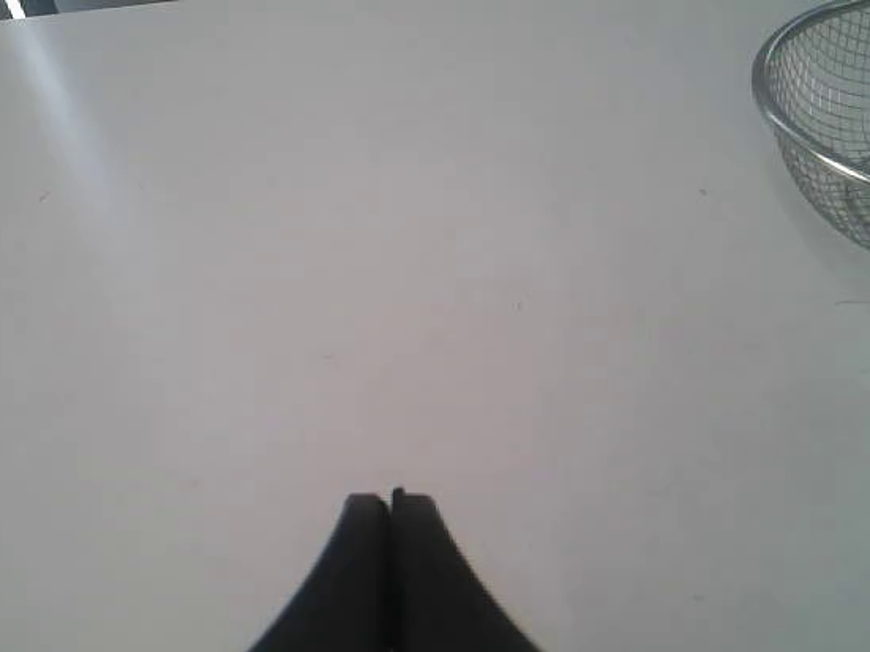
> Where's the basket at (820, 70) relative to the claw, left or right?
Hmm, right.
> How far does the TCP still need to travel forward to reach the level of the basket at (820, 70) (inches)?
12.0 in forward.
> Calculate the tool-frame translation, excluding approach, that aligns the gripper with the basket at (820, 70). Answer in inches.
Move the gripper 8.4 in right and 2.4 in up.
